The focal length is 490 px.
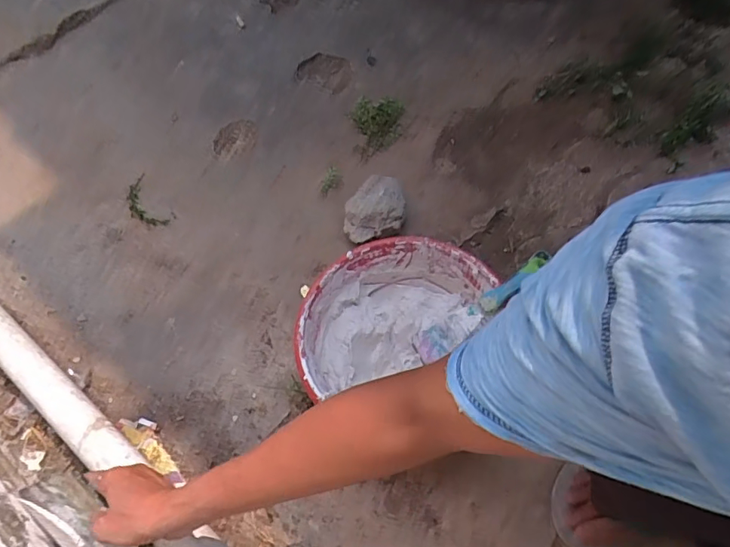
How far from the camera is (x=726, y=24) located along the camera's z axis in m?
0.987

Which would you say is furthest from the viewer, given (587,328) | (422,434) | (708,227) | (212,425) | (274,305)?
(274,305)

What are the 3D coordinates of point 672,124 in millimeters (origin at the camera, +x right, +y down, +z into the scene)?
(507, -246, 807)

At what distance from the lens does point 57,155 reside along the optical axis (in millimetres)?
883

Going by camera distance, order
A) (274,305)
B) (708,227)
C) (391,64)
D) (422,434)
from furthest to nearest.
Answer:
(391,64), (274,305), (422,434), (708,227)

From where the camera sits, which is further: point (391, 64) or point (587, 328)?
point (391, 64)

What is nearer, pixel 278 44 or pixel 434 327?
pixel 434 327

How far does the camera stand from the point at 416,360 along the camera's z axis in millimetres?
636

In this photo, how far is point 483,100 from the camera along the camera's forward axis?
2.979 ft

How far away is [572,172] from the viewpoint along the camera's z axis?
0.799 m

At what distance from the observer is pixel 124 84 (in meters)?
0.947

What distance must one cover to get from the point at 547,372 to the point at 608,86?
0.831 meters

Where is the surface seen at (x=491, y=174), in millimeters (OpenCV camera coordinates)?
(211, -166, 819)

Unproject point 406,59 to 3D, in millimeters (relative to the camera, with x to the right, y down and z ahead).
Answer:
(77, -396, 907)

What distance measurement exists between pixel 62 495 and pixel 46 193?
0.566m

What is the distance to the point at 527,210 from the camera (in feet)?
2.530

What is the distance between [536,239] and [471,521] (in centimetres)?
39.9

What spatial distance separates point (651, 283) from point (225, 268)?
0.644 meters

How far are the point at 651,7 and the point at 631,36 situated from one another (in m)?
0.113

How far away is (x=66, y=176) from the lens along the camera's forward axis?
0.861 meters

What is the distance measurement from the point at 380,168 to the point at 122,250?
444mm

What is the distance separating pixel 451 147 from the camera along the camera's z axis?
84.0cm

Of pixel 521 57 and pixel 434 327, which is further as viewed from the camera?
pixel 521 57
